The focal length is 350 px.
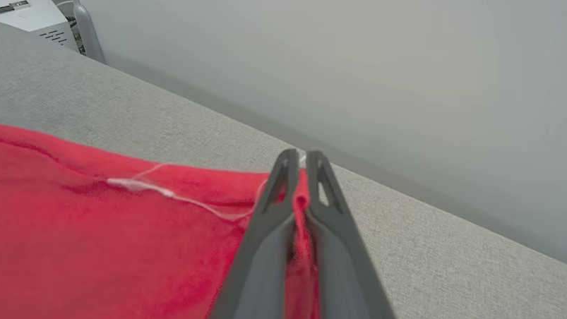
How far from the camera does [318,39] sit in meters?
0.425

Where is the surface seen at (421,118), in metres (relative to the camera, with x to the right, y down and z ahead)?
(0.174, -0.052, 0.433)

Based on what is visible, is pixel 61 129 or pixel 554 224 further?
pixel 554 224

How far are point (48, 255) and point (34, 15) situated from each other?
2.474 feet

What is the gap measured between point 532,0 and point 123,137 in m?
0.408

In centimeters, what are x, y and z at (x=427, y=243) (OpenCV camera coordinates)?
(13.3, 7.7, 32.6)

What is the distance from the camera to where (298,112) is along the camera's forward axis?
527mm

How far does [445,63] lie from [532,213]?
0.249 meters

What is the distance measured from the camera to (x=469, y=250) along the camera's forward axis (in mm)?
328

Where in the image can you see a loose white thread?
(170,194)

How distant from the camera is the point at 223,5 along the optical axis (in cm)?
45.6

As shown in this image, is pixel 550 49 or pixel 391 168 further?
pixel 391 168

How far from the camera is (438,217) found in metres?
0.351

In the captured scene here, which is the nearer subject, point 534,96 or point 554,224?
point 534,96

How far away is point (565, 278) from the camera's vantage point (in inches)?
12.92

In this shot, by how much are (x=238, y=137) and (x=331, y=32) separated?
17.1 cm

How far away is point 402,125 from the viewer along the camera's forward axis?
45.3 centimetres

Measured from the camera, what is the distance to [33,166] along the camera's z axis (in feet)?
0.944
